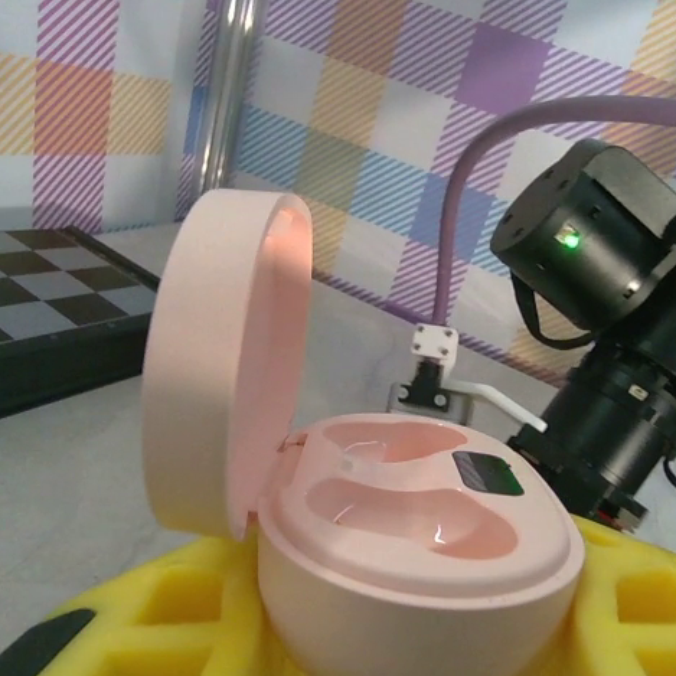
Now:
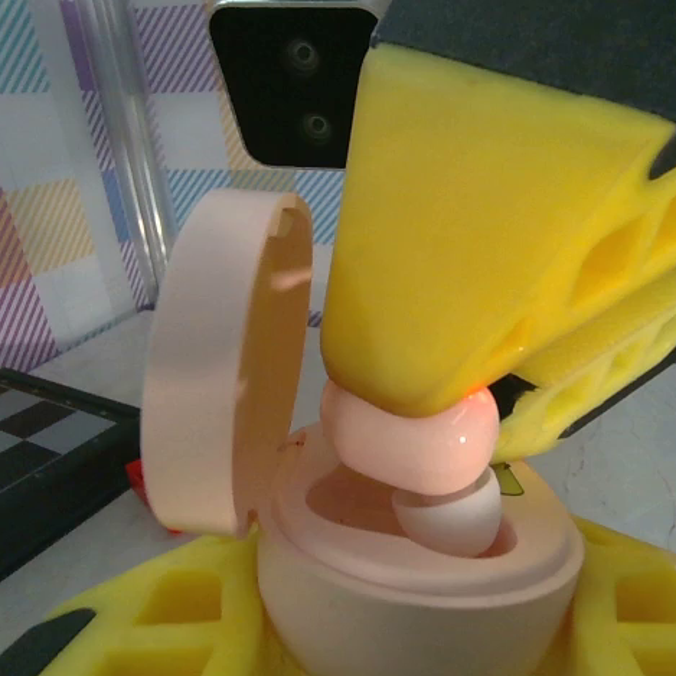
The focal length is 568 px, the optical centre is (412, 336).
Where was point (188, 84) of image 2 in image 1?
[301, 38]
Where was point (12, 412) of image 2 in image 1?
[82, 266]
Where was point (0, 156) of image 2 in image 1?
[124, 39]
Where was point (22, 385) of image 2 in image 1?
[89, 246]
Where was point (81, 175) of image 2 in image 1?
[177, 81]
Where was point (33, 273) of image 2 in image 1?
[108, 152]
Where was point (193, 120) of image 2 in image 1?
[293, 72]
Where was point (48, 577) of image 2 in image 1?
[96, 411]
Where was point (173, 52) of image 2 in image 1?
[299, 7]
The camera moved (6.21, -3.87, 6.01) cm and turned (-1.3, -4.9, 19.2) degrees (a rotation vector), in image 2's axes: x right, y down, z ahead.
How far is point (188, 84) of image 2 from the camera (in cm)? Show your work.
In image 1: (301, 38)
Lens distortion: small
Without the rotation = (301, 38) rotated by (1.3, 4.9, -19.2) degrees = (256, 73)
Disparity in x = 256 − 188 = 68 px
Pixels from centre = 256 − 412 = -156 px
Depth = (focal length × move right − pixels from centre × move ahead) ÷ disparity = (568 × 6.21 − (-156) × 6.01) ÷ 68 = (3527.28 − (-937.56)) ÷ 68 = 4464.84 ÷ 68 = 65.7 cm
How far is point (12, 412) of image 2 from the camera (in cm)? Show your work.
In image 1: (82, 266)
Lens distortion: small
Without the rotation = (82, 266) rotated by (1.3, 4.9, -19.2) degrees = (137, 356)
Disparity in x = 137 − 12 = 125 px
Pixels from centre = 137 − 412 = -275 px
Depth = (focal length × move right − pixels from centre × move ahead) ÷ disparity = (568 × 6.21 − (-275) × 6.01) ÷ 125 = (3527.28 − (-1652.75)) ÷ 125 = 5180.03 ÷ 125 = 41.4 cm
